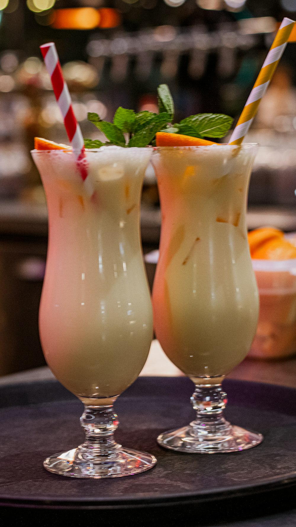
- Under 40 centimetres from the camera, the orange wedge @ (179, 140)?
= no
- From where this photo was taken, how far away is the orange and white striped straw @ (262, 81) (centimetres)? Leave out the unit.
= 72.0
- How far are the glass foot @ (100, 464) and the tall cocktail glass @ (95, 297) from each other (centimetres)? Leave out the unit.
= 10.7
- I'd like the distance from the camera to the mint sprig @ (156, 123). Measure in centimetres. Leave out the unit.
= 70.0
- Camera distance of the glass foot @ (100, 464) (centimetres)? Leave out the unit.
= 67.8
